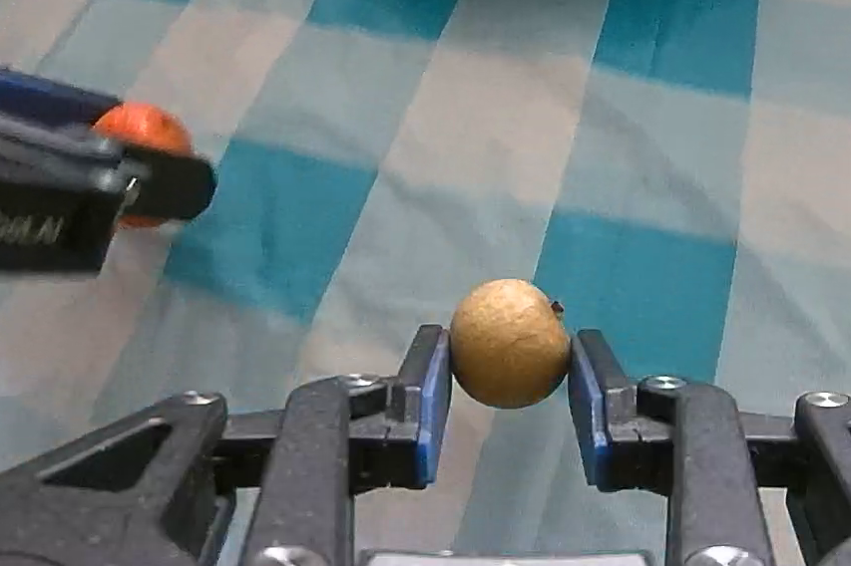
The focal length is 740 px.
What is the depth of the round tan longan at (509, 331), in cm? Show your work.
Real span ≈ 2.5 cm
Edge pixels: (509, 279), (509, 409)
Span in the image = 409 - 279 = 130 px
Depth = focal length * real span / span in the image = 740 * 2.5 / 130 = 14.2 cm
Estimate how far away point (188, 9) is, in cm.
27.9
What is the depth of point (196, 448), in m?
0.076
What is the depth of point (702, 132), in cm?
23.2
